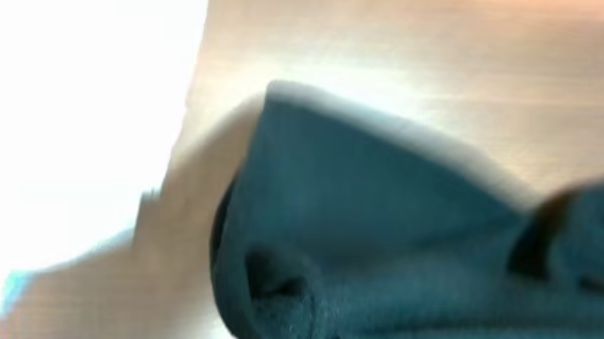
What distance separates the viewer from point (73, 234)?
11.99 inches

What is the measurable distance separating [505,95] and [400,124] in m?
0.11

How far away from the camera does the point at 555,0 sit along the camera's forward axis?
1.547 ft

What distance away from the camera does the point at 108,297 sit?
0.36m

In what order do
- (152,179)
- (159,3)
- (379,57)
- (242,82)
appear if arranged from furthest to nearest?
(379,57)
(242,82)
(152,179)
(159,3)

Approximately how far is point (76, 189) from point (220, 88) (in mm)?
147

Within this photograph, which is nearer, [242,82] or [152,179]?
[152,179]

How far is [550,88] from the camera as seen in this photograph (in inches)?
18.07

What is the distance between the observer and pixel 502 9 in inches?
18.09

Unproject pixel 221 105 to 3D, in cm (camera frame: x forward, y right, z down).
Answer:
(39.8, -6.7, -5.3)

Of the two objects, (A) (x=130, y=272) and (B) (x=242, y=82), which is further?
(B) (x=242, y=82)

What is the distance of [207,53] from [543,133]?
32.1 centimetres

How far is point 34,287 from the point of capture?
35.4 centimetres

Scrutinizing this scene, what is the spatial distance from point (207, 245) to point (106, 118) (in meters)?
0.13

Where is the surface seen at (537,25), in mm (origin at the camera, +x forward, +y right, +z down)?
(465, 231, -141)

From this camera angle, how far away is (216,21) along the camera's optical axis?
406mm

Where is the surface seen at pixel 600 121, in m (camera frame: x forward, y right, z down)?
(0.465, 0.295, -0.047)

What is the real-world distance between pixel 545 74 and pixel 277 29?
0.862ft

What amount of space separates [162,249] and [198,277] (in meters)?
0.04

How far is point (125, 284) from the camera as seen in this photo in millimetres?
366

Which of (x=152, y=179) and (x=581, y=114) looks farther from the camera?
(x=581, y=114)

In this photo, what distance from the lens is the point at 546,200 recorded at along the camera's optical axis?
1.451 feet

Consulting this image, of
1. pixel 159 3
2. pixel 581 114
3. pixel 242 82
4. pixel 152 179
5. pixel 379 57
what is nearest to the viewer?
pixel 159 3
